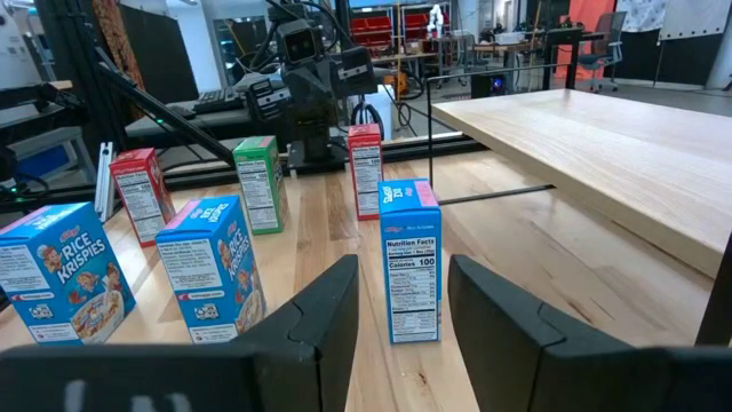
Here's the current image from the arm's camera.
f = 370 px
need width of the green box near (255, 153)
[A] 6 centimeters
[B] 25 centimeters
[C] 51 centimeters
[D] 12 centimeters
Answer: A
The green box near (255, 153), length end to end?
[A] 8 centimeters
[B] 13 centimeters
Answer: B
